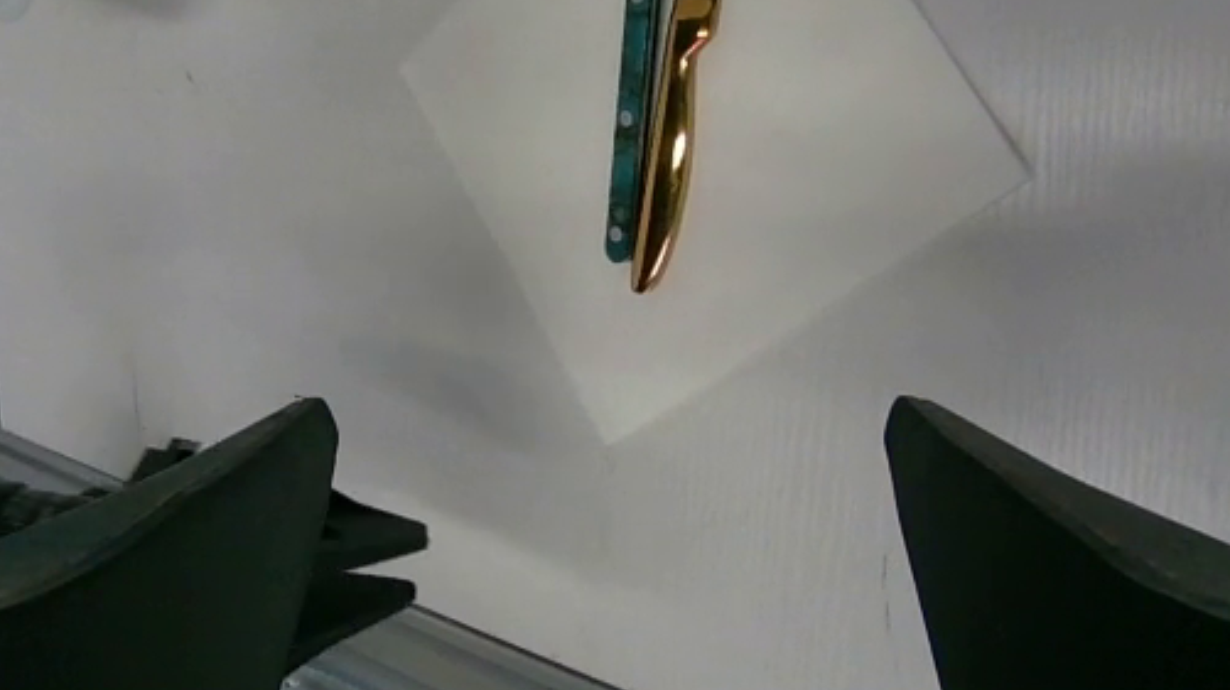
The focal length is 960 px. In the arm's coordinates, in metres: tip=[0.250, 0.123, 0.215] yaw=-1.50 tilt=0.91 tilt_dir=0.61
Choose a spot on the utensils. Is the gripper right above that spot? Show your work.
Utensils: at (673, 77)
Where the gripper would land: (957, 290)
Gap right in the picture ~ -0.105 m
Gap up in the picture ~ 0.075 m
Picture right, in the arm's axes = (cos(yaw), sin(yaw)) = (cos(-1.50), sin(-1.50)) = (0.071, -0.997)
Picture up, in the arm's axes = (-sin(yaw), cos(yaw)) = (0.997, 0.071)
Move = gap right * picture right + gap up * picture up = -0.105 * (0.071, -0.997) + 0.075 * (0.997, 0.071) = (0.067, 0.110) m
Target = tip + move = (0.250, 0.123) + (0.067, 0.110) = (0.317, 0.233) m
Distance to move = sqrt(0.067**2 + 0.110**2) = 0.129 m
Lined up (within 0.02 m)? 0.129 >= 0.02, so no
